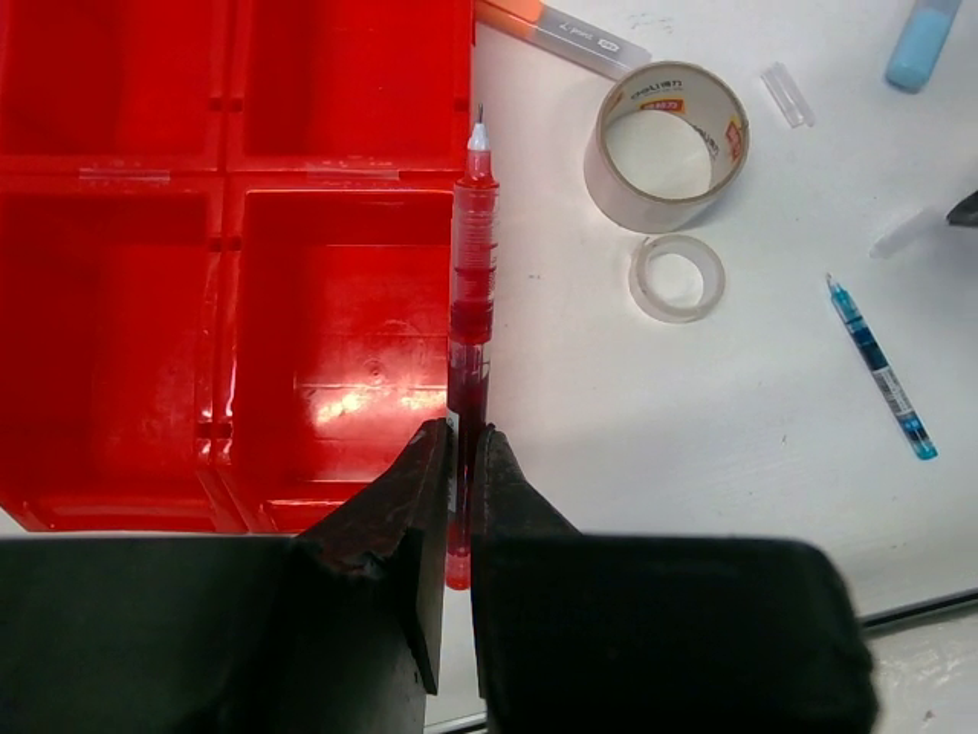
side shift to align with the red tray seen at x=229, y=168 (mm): left by 121
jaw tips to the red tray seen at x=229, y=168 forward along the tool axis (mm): 176
